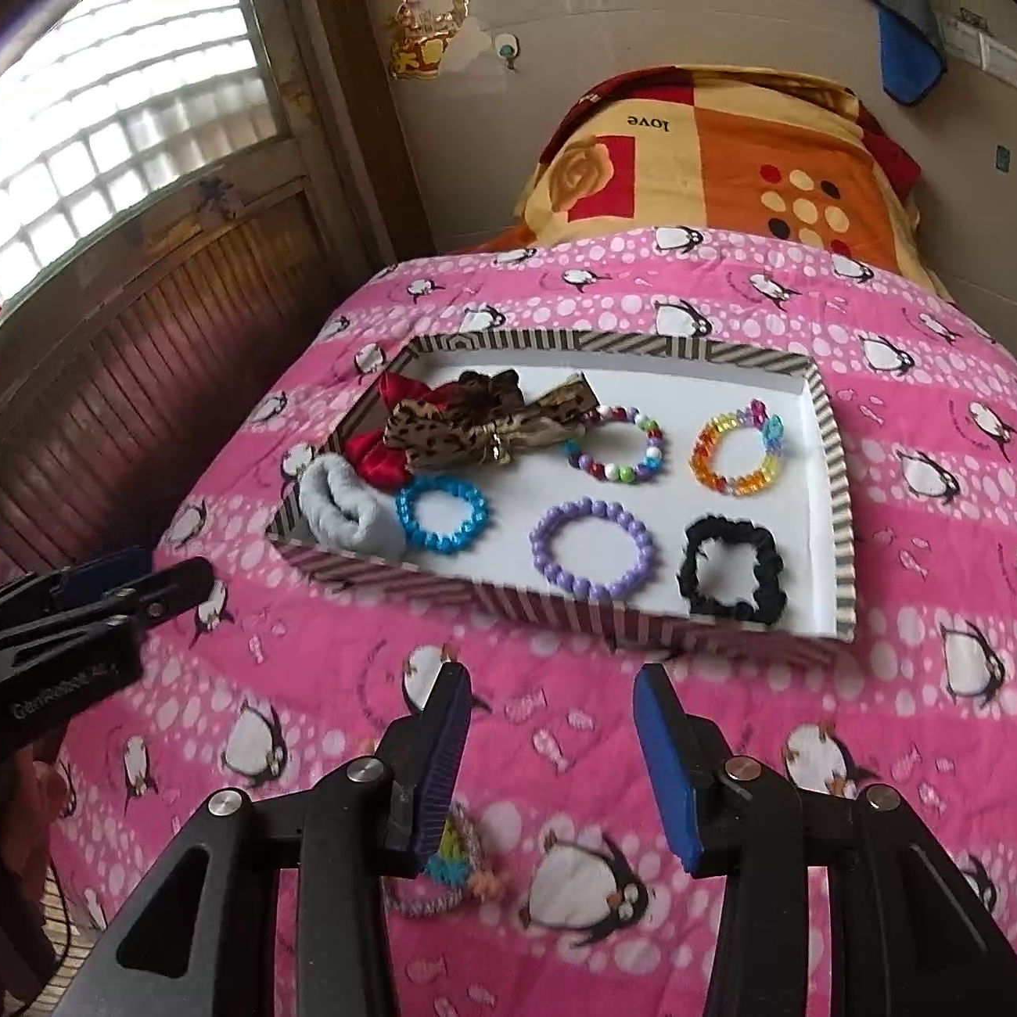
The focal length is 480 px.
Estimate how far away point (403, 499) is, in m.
0.297
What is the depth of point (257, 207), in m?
0.432
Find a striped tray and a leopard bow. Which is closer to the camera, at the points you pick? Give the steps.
Striped tray: pixel (619, 623), depth ≈ 21.1 cm
Leopard bow: pixel (437, 439), depth ≈ 28.9 cm
Depths: 21.1 < 28.9
Closer: striped tray
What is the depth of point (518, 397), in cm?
32.0
